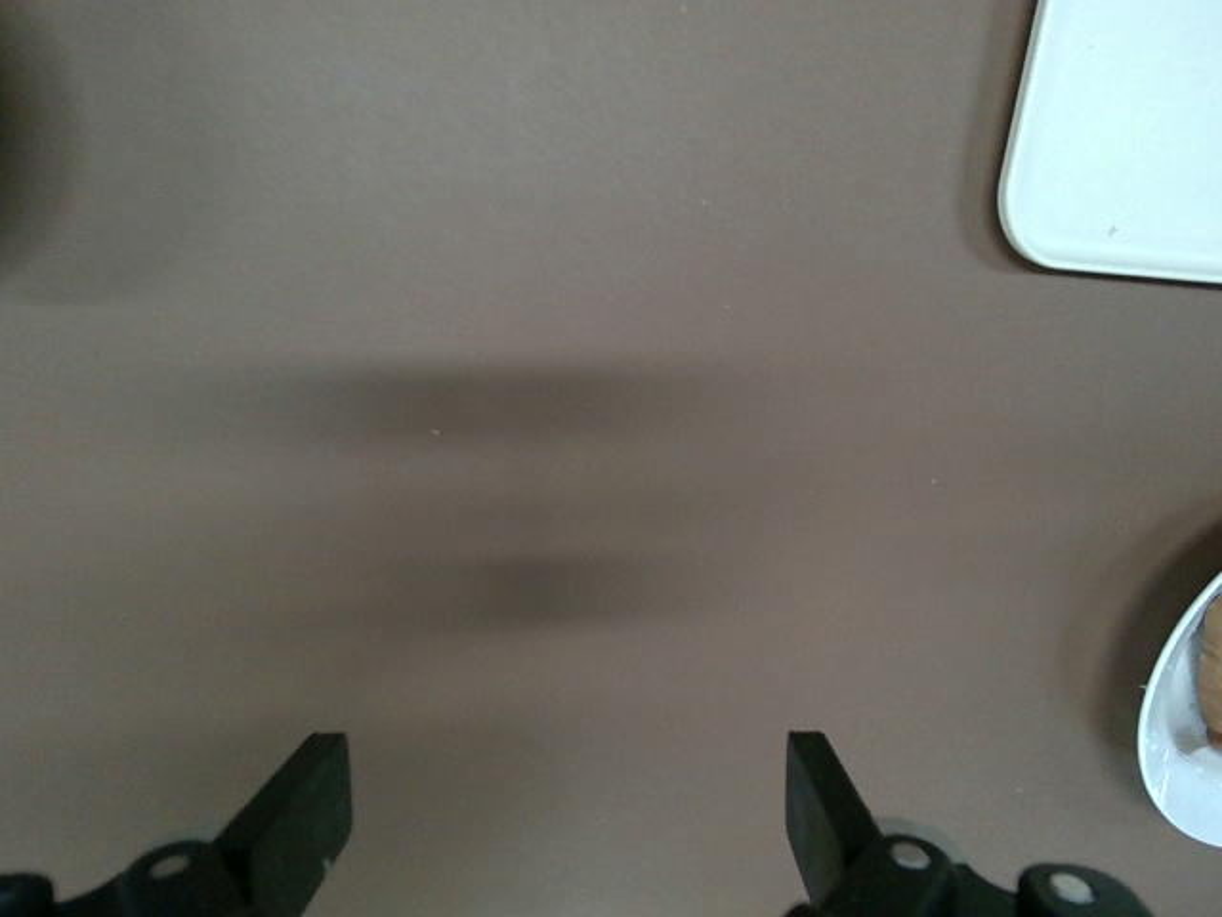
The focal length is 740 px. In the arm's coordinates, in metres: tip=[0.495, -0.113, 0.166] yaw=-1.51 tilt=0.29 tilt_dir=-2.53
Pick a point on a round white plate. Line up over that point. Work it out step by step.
Round white plate: at (1180, 765)
Going straight down, the gripper lands at: (532, 485)
Gap right in the picture ≈ 0.355 m
Gap up in the picture ≈ -0.191 m
Picture right, in the arm's axes = (cos(yaw), sin(yaw)) = (cos(-1.51), sin(-1.51)) = (0.061, -0.998)
Picture up, in the arm's axes = (-sin(yaw), cos(yaw)) = (0.998, 0.061)
Move = gap right × picture right + gap up × picture up = 0.355 × (0.061, -0.998) + (-0.191) × (0.998, 0.061) = (-0.169, -0.366) m
Goal = tip + move = (0.495, -0.113) + (-0.169, -0.366) = (0.326, -0.479) m
Length of the move = √((-0.169)² + (-0.366)²) = 0.403 m
Lined up to begin with (within 0.02 m)? 0.403 ≥ 0.02, so no
